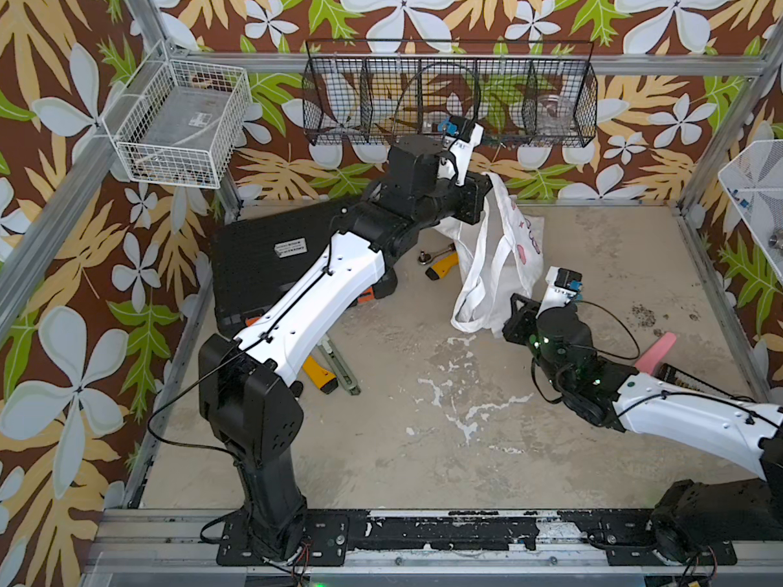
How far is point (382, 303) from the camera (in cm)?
104.0
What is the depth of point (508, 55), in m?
0.95
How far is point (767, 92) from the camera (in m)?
0.98
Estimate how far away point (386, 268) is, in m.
0.58
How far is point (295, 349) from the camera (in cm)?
47.7
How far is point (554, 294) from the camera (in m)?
0.75
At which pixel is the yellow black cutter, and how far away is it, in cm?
(327, 382), 91.0 cm
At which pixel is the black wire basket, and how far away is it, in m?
(510, 94), 0.993 m
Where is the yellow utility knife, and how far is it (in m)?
(441, 268), 1.073 m
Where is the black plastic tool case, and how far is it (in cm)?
(272, 255), 103.8 cm
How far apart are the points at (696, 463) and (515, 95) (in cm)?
77.7
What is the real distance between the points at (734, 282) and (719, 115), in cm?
38.2
